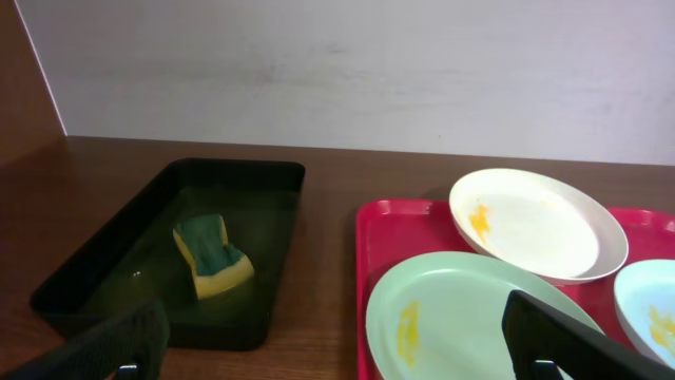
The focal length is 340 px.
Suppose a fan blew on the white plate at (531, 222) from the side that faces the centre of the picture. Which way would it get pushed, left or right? Right.
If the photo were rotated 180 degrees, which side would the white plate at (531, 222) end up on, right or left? Left.
